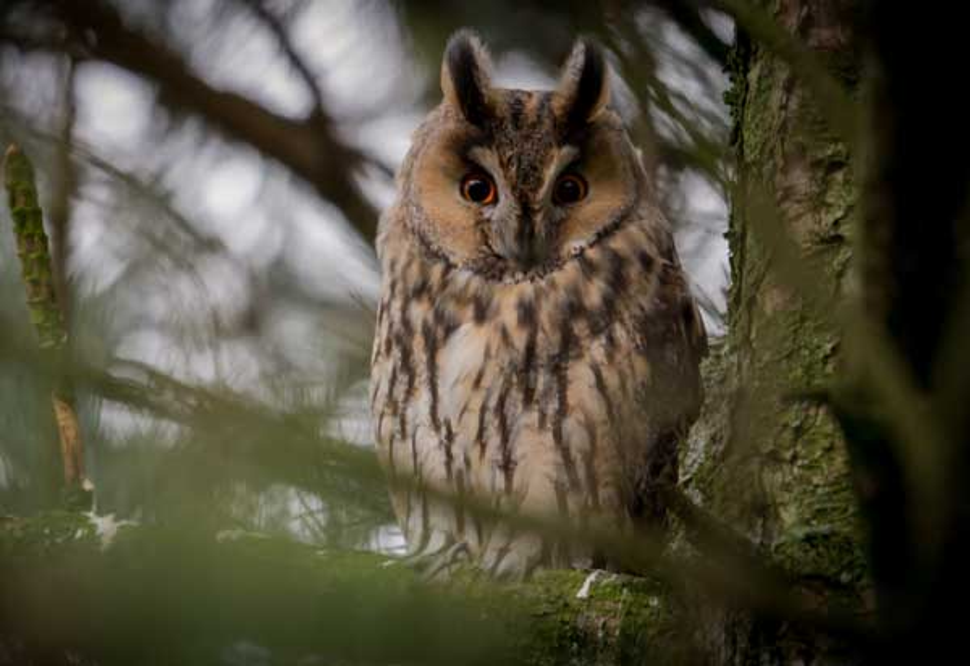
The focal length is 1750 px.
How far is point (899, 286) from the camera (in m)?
0.479
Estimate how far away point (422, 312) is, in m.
0.933
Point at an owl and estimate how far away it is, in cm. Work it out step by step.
Pixel: (531, 327)
Endpoints: (468, 31), (526, 574)
Apparent size = sqrt((526 - 468)^2 + (574 - 31)^2) = 546 px
Physical size ≈ 28.0 cm
Distance from the camera = focal length * physical size / apparent size = 1750 * 28.0 / 546 = 89.7 cm
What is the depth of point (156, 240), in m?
0.966
